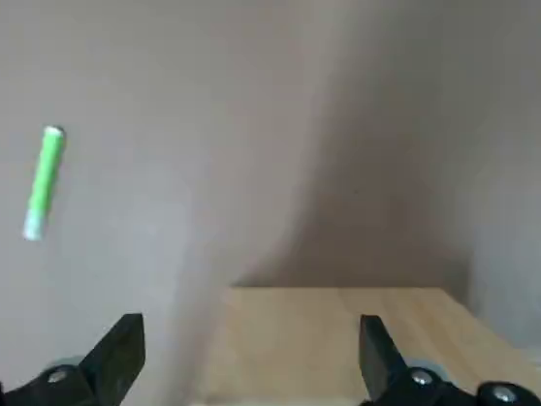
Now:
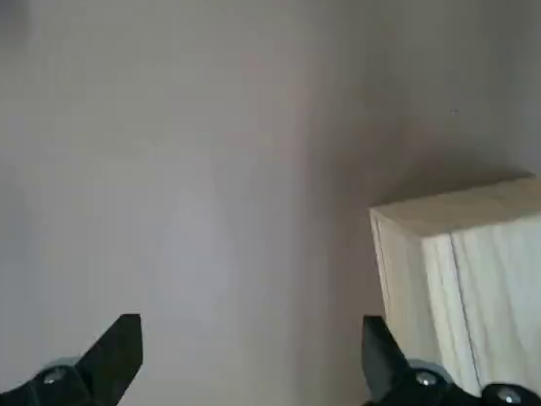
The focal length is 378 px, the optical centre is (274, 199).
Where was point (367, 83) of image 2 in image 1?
[251, 135]
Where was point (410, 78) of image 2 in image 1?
[307, 138]
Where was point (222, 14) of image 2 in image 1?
[75, 7]
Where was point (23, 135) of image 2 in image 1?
out of view
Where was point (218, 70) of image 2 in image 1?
[61, 81]
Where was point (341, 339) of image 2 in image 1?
out of view
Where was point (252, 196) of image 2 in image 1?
[85, 249]
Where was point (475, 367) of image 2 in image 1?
out of view
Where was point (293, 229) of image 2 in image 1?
[131, 298]
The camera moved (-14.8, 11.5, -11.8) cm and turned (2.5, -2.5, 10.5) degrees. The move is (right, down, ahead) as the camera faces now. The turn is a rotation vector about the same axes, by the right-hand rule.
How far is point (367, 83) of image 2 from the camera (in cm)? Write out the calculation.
Match in image 1: (251, 135)
Lens distortion: small
With the camera's turn undone = (251, 135) rotated by (-2.5, 2.5, -10.5) degrees = (258, 156)
Parallax in x = 258 - 367 = -109 px
Pixels from centre = 258 - 274 = -16 px
Depth = (focal length × move right - pixels from centre × move ahead) / parallax = (378 × (-14.8) - (-16) × (-11.8)) / (-109) = (-5594.4 - 188.8) / (-109) = -5783.2 / (-109) = 53.1 cm
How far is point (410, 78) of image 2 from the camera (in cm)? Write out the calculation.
Match in image 1: (307, 138)
Lens distortion: small
With the camera's turn undone = (307, 138) rotated by (-2.5, 2.5, -10.5) degrees = (313, 148)
Parallax in x = 313 - 410 = -97 px
Pixels from centre = 313 - 274 = 39 px
Depth = (focal length × move right - pixels from centre × move ahead) / parallax = (378 × (-14.8) - 39 × (-11.8)) / (-97) = (-5594.4 - (-460.2)) / (-97) = -5134.2 / (-97) = 52.9 cm
